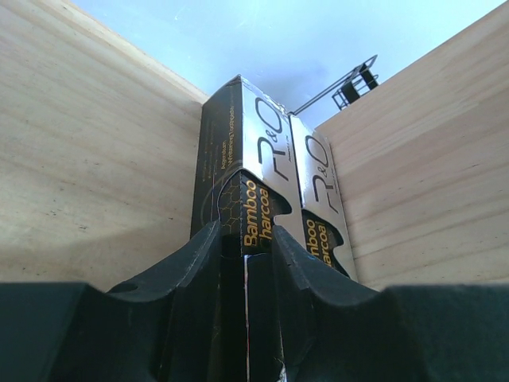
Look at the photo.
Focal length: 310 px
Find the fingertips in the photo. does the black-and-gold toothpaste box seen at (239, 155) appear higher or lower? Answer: higher
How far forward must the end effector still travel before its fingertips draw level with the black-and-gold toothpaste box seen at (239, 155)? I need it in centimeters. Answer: approx. 3.9 cm
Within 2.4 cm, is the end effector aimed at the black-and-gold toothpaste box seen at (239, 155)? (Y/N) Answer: Y
